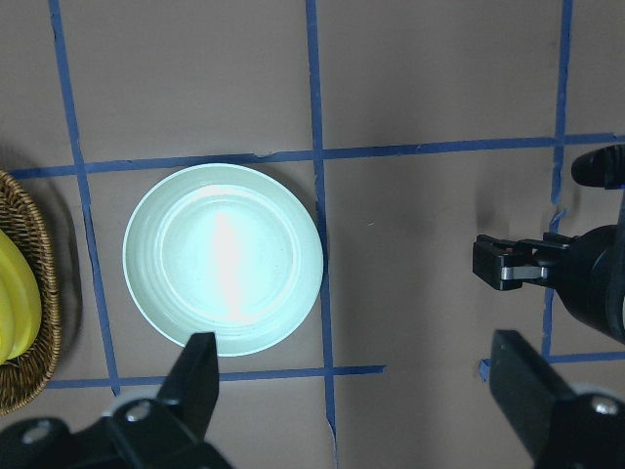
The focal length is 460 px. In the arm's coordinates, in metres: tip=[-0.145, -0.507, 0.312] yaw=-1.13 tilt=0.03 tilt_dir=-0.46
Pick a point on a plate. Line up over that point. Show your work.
Plate: at (222, 254)
Going straight down, the gripper lands at: (332, 212)
Gap right in the image ≈ -0.114 m
Gap up in the image ≈ -0.039 m
Image right, in the arm's axes = (cos(yaw), sin(yaw)) = (cos(-1.13), sin(-1.13)) = (0.427, -0.904)
Image up, in the arm's axes = (-sin(yaw), cos(yaw)) = (0.904, 0.427)
Move = gap right * image right + gap up * image up = -0.114 * (0.427, -0.904) + (-0.039) * (0.904, 0.427) = (-0.084, 0.086) m
Target = tip + move = (-0.145, -0.507) + (-0.084, 0.086) = (-0.229, -0.421) m
Length of the move = sqrt((-0.084)^2 + 0.086^2) = 0.120 m
Lined up before the move (within 0.02 m)? 0.120 >= 0.02, so no
